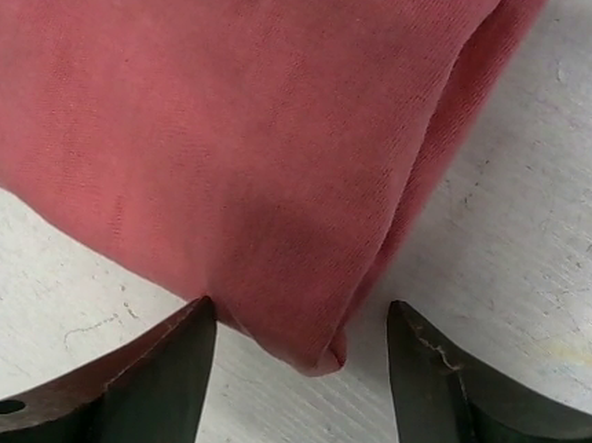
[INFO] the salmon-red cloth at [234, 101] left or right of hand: left
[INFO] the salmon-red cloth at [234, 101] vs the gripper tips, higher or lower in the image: higher
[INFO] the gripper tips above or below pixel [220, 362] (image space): above
